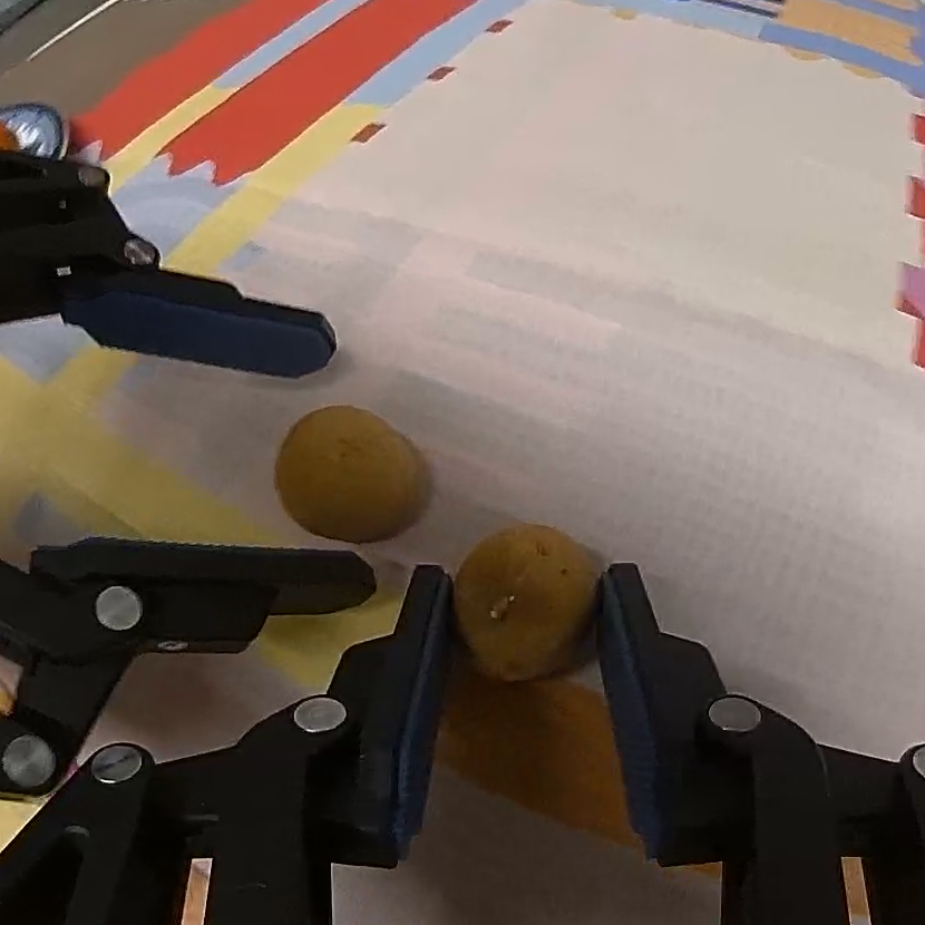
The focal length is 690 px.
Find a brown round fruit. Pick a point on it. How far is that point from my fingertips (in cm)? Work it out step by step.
Where the fingertips would meet: at (531, 592), depth ≈ 12.9 cm
Brown round fruit: at (349, 476), depth ≈ 12.7 cm
Ahead = object depth − fingertip depth = 12.7 − 12.9 = -0.2 cm
Right of the fingertips ≈ -3.4 cm
Down from the fingertips ≈ -2.2 cm
Distance = √(ahead² + right² + down²) = √((-0.2)² + (-3.4)² + (-2.2)²) = 4.1 cm
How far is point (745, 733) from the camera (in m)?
0.07
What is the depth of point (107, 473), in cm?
15.4
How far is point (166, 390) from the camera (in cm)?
16.8
